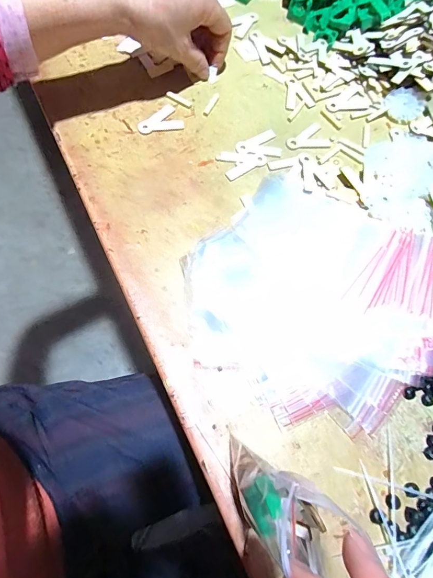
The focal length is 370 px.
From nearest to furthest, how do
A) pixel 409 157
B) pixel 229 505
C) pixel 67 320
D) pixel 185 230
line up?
pixel 229 505, pixel 185 230, pixel 409 157, pixel 67 320

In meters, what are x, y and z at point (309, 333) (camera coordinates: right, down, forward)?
(0.077, 0.037, 0.314)

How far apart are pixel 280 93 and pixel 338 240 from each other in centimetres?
18.8

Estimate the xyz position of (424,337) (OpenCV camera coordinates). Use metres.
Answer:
(0.169, 0.039, 0.312)

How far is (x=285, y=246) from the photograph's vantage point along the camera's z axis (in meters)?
0.34

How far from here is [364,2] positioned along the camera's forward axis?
42.9 centimetres

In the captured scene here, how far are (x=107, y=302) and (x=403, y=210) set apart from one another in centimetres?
82.5

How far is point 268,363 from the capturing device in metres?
0.31

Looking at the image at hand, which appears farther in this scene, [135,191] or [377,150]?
[377,150]

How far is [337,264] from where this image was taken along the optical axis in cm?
33.3

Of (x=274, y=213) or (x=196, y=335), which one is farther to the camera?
(x=274, y=213)

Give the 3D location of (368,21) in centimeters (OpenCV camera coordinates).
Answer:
(17.2, -30.4, 42.7)

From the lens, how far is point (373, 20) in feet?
1.40

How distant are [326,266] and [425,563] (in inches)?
8.77

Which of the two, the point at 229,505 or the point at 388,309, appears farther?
the point at 388,309

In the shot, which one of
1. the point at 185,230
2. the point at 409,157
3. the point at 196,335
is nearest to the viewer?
the point at 196,335

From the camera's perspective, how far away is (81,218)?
109.0 centimetres

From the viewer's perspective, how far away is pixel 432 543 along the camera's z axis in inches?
10.61

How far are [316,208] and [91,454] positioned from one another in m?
0.32

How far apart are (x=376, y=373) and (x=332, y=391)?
42 mm

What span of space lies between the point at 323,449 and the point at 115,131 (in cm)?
34.9

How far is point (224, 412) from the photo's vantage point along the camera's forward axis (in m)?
0.29

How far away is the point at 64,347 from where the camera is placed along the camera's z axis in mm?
975
